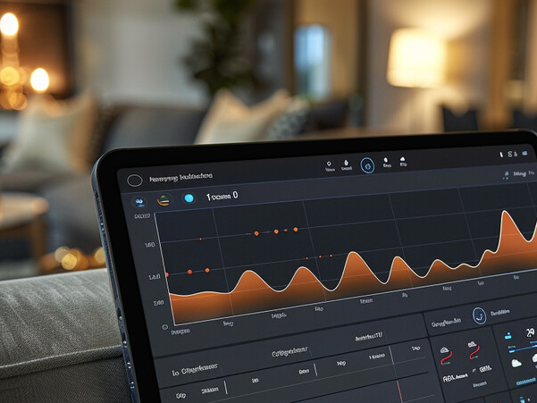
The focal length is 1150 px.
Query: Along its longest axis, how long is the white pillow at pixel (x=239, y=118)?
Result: 0.41 metres
